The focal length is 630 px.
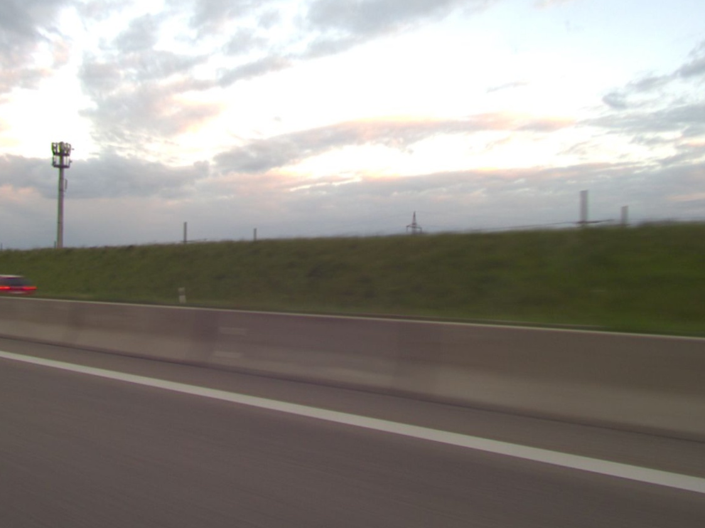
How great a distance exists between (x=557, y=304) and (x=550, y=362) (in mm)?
22393

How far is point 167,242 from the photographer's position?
5090 centimetres

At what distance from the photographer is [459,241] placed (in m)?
34.9

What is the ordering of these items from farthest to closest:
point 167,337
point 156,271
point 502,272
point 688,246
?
point 156,271 > point 502,272 > point 688,246 > point 167,337

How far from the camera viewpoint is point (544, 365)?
6.30 m

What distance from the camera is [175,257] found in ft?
153

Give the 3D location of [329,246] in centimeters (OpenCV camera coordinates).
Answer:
(-154, -107, 3969)

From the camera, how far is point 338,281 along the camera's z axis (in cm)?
3527

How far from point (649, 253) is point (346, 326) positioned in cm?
2424

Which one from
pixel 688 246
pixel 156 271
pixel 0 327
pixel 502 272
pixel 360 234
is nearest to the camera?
pixel 0 327

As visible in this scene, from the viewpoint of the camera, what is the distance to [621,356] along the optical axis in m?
5.97

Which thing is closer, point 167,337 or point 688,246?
point 167,337

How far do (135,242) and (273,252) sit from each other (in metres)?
18.6

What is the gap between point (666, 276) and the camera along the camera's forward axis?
26748mm

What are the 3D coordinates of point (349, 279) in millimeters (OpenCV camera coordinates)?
(-263, 850, 35025)

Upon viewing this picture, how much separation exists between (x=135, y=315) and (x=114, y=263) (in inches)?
1715

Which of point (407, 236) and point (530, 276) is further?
point (407, 236)

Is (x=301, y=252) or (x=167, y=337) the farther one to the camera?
(x=301, y=252)

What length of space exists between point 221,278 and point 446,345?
35.0 meters

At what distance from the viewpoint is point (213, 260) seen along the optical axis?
43684 millimetres

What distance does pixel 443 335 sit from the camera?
22.7ft

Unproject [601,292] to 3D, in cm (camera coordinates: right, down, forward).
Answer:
(999, 113, 2706)

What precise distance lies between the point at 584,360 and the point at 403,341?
189 cm
